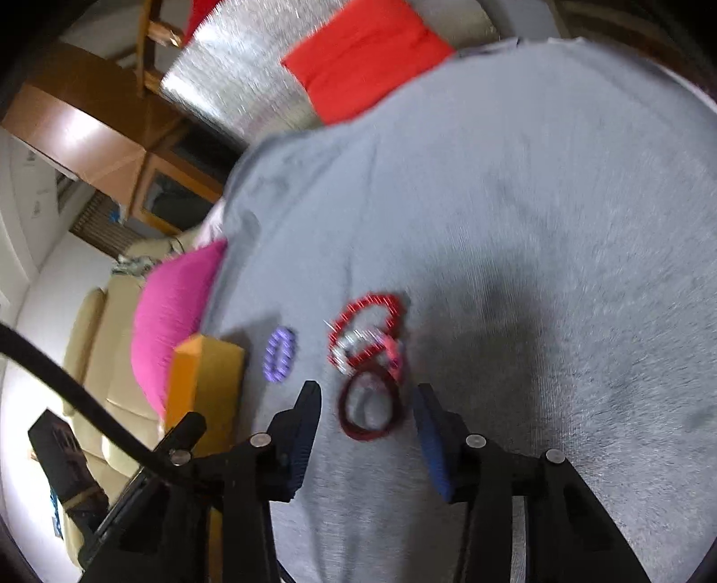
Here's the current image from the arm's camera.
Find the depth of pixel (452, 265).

Approximately 178 millimeters.

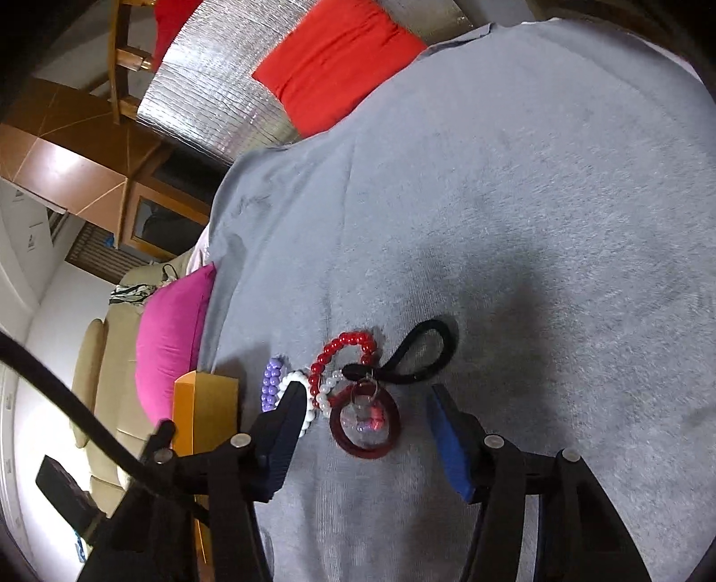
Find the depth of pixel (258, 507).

Approximately 228 millimeters.

